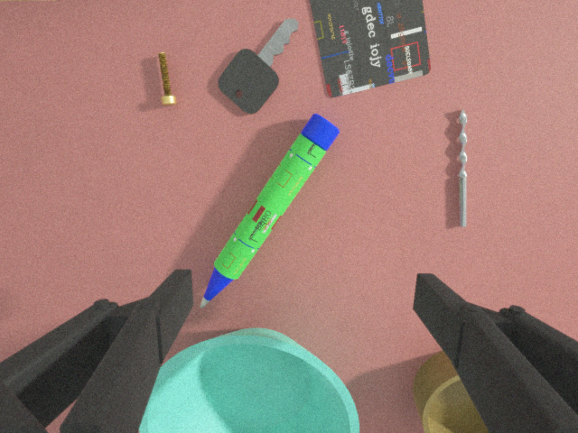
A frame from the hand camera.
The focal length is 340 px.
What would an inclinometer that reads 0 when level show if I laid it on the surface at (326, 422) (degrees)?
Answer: 62°.
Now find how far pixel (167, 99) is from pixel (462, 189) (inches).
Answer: 6.5 inches.
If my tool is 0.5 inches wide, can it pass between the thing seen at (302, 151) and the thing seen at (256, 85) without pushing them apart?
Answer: Yes.
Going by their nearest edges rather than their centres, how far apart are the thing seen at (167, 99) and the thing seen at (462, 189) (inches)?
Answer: 5.9 inches.
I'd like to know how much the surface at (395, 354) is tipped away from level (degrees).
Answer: 0°.
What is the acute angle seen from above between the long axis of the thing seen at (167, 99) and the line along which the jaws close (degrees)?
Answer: 85°.
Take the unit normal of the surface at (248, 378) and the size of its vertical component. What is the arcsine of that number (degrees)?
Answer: 90°.
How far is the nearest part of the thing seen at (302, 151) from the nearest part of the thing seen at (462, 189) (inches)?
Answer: 2.5 inches.
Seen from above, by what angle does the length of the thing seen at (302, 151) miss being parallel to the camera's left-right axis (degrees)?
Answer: 56°.
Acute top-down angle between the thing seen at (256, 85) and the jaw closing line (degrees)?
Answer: 51°.
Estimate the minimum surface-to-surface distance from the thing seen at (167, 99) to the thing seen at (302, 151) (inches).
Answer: 2.5 inches.
